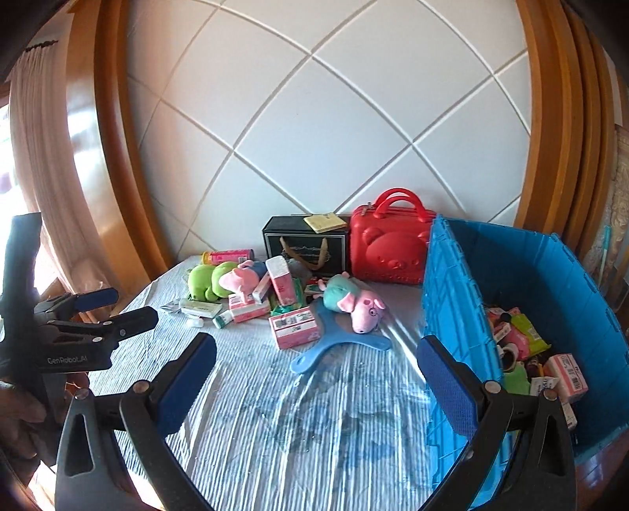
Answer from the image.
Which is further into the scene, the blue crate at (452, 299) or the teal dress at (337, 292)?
the teal dress

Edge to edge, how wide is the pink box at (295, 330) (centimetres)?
roughly 11.4 centimetres

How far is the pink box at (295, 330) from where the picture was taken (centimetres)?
roughly 60.1 centimetres

